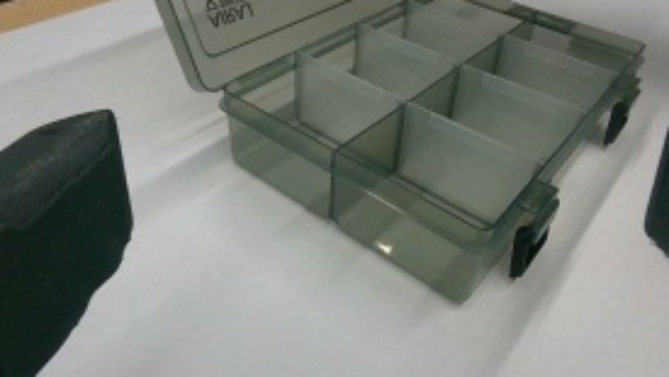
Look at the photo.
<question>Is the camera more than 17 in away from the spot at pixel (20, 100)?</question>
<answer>Nope.</answer>
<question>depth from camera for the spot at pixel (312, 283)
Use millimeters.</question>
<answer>205 mm, roughly.</answer>
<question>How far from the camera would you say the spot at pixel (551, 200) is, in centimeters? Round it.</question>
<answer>About 20 cm.</answer>
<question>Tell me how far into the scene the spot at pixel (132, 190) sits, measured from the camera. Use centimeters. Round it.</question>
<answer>It's 24 cm away.</answer>
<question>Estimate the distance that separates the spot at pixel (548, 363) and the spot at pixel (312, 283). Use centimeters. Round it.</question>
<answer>The distance is about 9 cm.</answer>
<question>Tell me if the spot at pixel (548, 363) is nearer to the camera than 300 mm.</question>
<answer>Yep.</answer>
